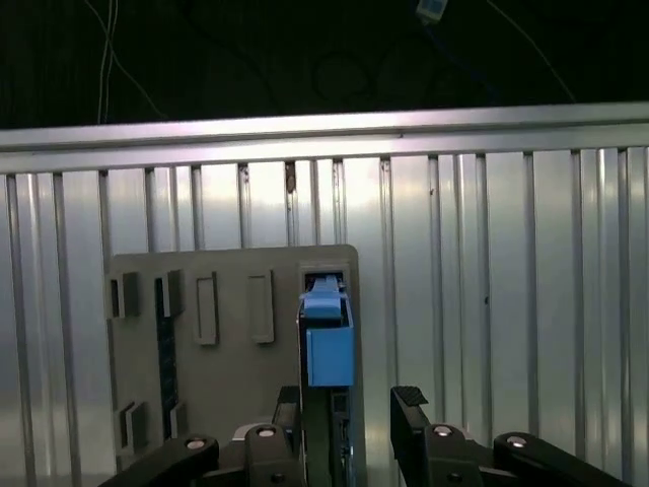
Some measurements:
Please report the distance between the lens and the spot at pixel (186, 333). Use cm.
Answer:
Roughly 33.5 cm
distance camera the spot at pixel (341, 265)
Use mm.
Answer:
Roughly 315 mm
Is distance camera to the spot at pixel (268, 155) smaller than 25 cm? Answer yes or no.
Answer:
No
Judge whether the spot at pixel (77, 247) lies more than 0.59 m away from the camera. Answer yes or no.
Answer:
No
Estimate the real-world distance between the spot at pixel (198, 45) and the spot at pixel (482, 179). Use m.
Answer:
Roughly 1.087 m
